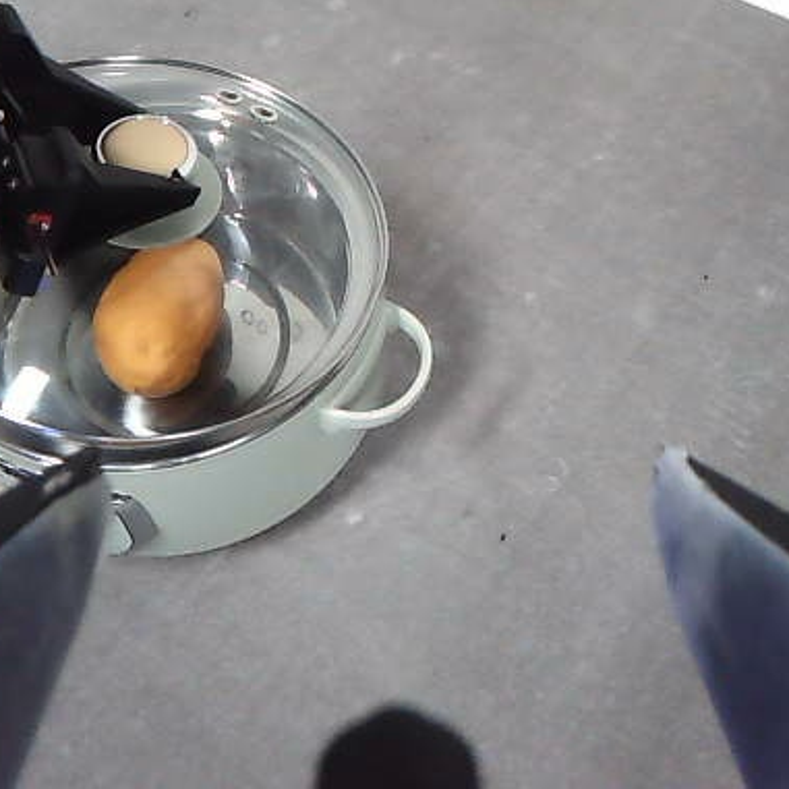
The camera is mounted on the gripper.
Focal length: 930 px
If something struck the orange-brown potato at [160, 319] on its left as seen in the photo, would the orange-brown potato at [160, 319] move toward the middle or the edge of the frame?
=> The middle.
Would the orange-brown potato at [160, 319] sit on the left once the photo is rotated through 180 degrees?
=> No.
